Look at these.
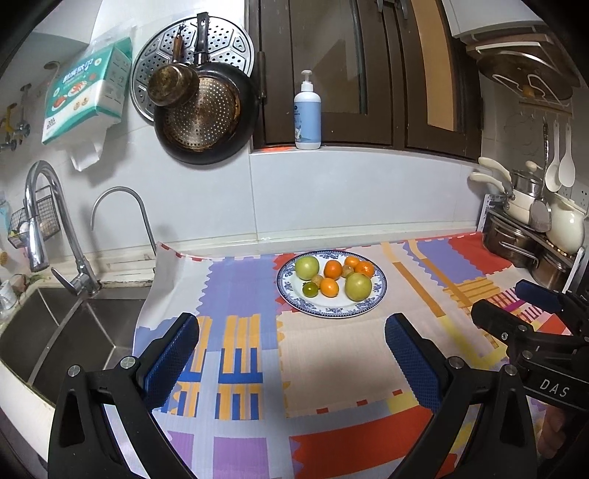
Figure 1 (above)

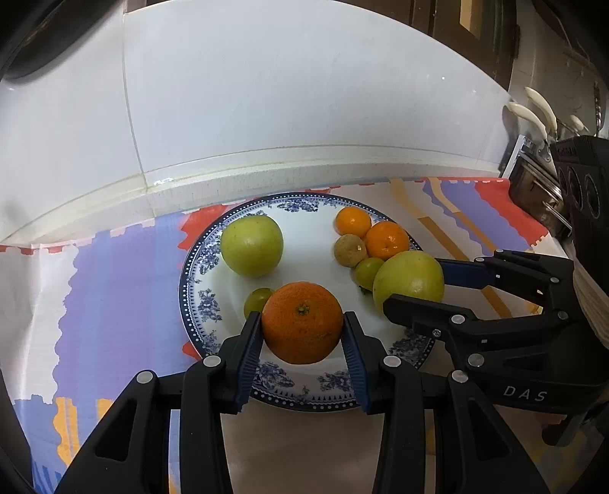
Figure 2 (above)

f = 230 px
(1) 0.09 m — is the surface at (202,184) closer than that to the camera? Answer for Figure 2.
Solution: no
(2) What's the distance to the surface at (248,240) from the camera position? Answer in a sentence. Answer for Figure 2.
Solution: It's 0.163 m away.
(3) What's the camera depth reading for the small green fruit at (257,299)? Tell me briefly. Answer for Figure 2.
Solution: Estimated at 0.149 m.
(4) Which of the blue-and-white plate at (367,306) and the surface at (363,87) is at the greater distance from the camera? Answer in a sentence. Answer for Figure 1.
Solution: The surface at (363,87) is more distant.
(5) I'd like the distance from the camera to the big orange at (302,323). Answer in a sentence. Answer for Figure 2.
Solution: Its depth is about 0.099 m.
